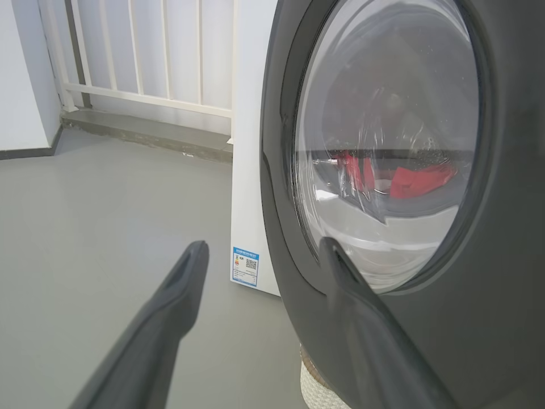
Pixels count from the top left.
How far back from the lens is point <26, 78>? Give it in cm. 108.4
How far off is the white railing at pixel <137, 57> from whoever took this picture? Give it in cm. 117.1
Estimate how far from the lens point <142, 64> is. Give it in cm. 118.6
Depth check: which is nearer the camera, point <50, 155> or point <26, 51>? point <26, 51>
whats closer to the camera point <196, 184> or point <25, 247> point <25, 247>
